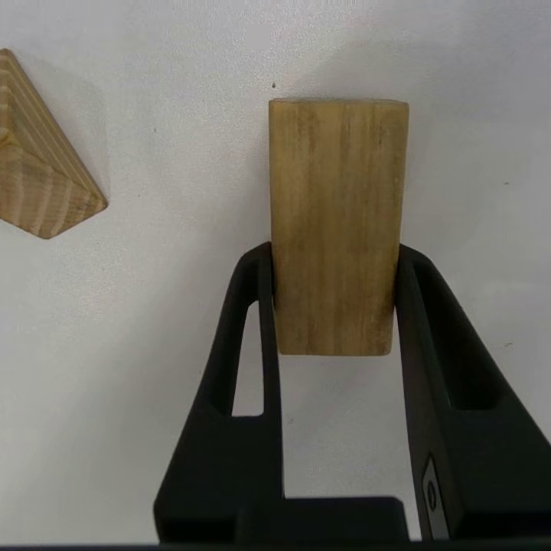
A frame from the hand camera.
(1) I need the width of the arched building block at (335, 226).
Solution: 29 mm wide.
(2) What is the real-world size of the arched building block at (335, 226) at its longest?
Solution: 60 mm end to end.
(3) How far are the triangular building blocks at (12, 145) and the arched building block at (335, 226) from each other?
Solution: Approximately 79 mm.
